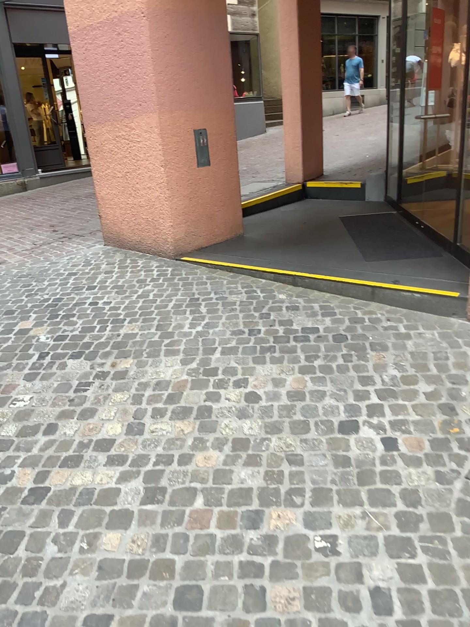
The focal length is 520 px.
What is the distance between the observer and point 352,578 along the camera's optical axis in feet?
5.33

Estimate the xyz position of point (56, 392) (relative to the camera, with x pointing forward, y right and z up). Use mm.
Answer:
(2744, -936, -449)

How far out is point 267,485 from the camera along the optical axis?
2006 millimetres

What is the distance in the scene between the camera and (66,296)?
3.88m

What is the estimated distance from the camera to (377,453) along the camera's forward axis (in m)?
2.11

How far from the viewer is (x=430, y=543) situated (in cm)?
171

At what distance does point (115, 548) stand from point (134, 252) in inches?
127

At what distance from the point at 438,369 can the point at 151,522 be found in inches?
61.5

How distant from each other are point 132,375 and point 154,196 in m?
2.02

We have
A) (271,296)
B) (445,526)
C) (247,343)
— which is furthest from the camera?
(271,296)

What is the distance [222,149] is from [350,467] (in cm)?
334

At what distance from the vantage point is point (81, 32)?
4.35 m

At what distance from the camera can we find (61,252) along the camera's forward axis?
4906 millimetres

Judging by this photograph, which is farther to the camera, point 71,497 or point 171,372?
point 171,372

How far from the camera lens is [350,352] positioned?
283 cm

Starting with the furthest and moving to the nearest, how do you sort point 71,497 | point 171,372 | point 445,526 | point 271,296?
point 271,296 > point 171,372 > point 71,497 > point 445,526

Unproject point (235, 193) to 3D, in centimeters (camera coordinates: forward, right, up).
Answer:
(490, 1, 106)

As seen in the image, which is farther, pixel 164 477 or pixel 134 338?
pixel 134 338

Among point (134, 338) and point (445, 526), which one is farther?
point (134, 338)

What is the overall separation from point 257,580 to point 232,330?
170 cm

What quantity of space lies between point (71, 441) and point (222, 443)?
70 cm

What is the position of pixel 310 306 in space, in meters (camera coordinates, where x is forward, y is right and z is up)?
(3.37, 0.50, 0.00)

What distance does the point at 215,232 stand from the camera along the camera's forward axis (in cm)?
480
